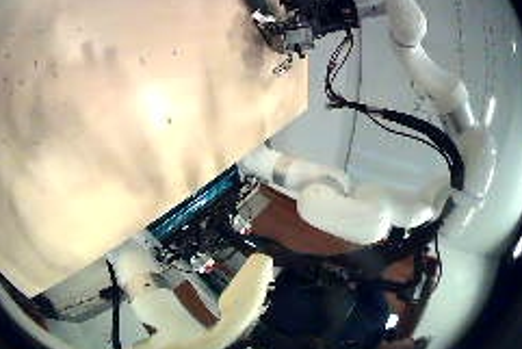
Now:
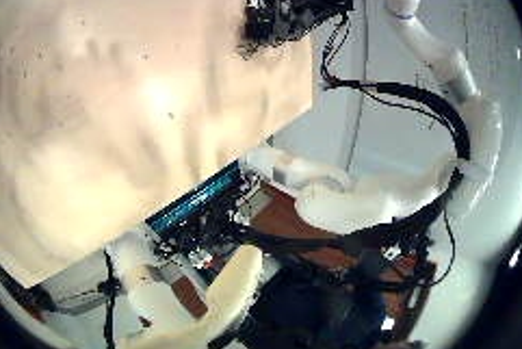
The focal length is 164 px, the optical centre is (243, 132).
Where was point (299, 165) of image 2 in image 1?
[299, 167]
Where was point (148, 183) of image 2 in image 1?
[147, 190]
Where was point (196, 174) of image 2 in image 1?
[195, 180]
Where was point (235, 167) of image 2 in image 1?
[233, 171]
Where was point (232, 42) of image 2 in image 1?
[230, 47]
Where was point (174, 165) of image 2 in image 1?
[173, 172]
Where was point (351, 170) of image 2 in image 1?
[350, 169]
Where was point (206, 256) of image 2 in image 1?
[208, 261]
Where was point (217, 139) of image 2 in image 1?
[216, 145]
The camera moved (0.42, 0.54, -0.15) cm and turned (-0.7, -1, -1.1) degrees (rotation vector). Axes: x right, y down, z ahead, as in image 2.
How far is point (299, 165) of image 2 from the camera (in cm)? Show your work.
Same point in image 1: (299, 167)
Lens distortion: small
With the camera's turn undone = (299, 167) rotated by (0.7, 1, 1.1) degrees = (301, 166)
Shift in x = 301 - 299 = 2 px, too small to triangulate
Depth by eye ≈ 41.2 cm
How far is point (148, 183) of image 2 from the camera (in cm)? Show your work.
Same point in image 1: (147, 190)
Lens distortion: too large to triangulate
Depth by eye ≈ 28.7 cm
